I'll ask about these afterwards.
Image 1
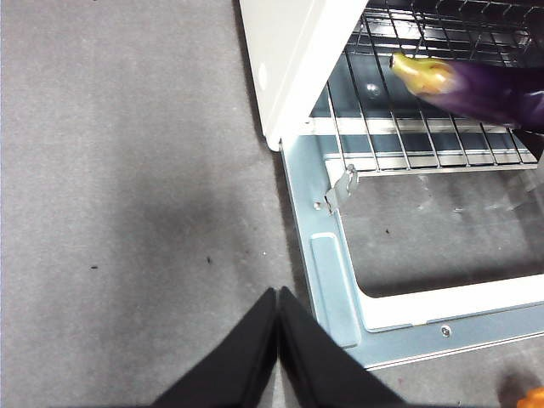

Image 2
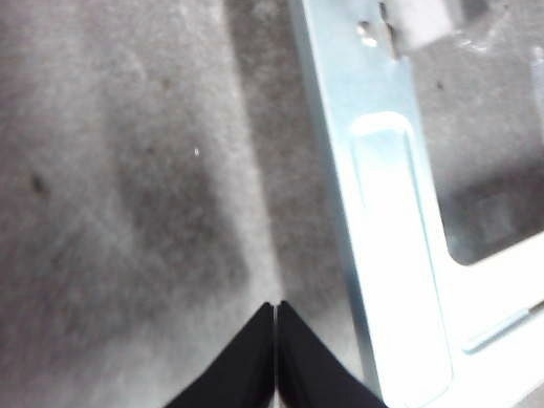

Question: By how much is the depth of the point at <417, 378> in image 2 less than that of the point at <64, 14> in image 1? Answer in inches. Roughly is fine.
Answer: 8 inches

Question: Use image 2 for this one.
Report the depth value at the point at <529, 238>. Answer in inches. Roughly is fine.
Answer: 6 inches

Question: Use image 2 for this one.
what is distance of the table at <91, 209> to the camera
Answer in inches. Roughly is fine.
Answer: 5 inches

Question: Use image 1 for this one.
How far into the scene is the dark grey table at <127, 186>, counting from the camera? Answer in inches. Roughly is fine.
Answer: 11 inches

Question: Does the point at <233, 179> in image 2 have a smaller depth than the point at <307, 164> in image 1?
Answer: yes

